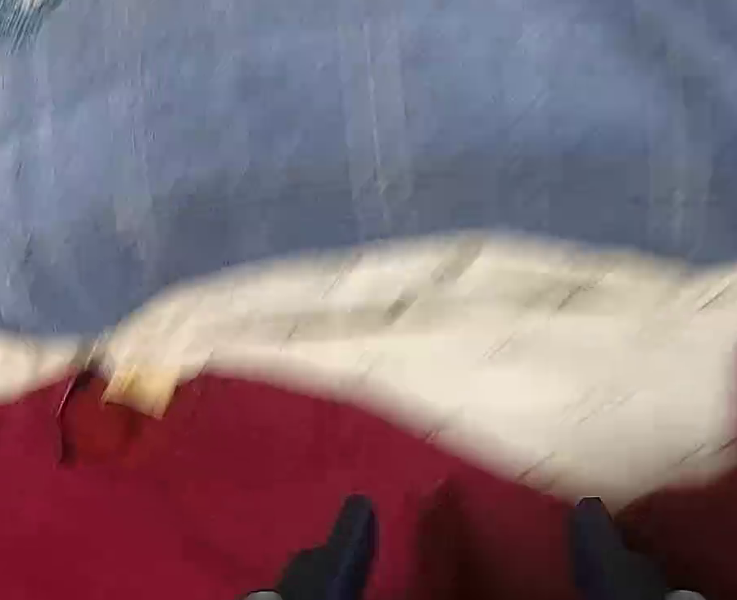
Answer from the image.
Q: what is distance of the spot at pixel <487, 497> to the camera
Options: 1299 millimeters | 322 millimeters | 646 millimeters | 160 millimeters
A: 160 millimeters
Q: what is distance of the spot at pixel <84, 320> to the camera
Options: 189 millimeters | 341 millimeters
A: 341 millimeters
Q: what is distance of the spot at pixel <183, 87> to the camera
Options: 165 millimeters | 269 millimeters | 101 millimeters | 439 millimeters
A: 269 millimeters
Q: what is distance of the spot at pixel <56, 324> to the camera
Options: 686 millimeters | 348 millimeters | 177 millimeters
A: 348 millimeters
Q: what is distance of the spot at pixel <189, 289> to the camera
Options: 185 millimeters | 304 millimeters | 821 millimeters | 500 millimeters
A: 304 millimeters
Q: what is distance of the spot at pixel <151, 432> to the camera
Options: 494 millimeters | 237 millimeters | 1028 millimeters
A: 237 millimeters
